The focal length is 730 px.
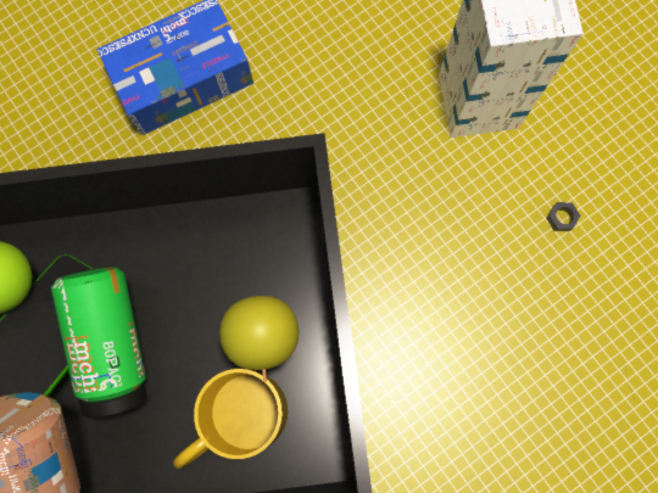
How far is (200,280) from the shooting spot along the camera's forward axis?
2.304ft

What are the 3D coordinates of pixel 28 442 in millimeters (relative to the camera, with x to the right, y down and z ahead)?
(-209, 136, 507)

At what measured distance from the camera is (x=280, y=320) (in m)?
0.586

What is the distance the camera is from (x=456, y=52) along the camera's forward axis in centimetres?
65.4

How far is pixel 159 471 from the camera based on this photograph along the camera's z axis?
2.188 ft

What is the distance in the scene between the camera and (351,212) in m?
0.718

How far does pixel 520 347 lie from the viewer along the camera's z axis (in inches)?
27.15

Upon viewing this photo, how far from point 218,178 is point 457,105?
0.757 feet

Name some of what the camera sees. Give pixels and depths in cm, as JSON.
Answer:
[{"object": "mug", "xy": [237, 416], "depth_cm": 67.2}, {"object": "box", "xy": [507, 41], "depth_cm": 54.0}, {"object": "jar", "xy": [100, 341], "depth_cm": 61.6}, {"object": "nut", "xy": [567, 208], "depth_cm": 70.7}]

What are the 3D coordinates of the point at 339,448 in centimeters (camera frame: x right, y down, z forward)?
(0.9, 18.5, 67.0)

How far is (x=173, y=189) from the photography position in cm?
67.2

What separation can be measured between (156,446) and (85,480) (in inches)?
2.75

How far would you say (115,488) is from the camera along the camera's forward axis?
66.4cm

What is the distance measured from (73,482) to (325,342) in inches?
9.86

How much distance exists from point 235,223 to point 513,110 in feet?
0.934
